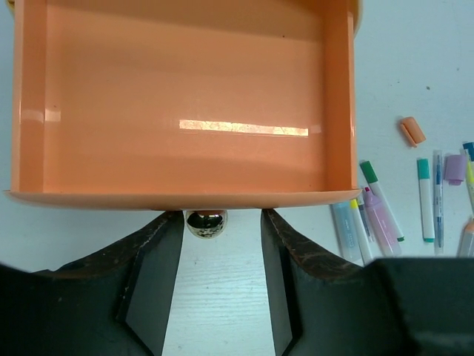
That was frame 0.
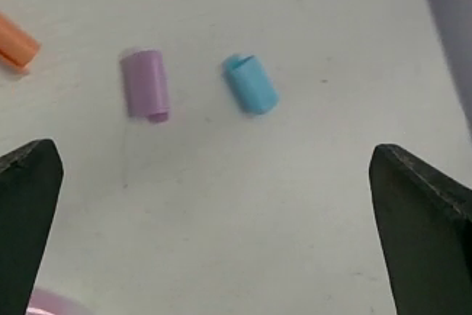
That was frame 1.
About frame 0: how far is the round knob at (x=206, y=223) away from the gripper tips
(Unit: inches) 0.4 inches
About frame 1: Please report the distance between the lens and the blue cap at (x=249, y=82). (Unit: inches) 16.0 inches
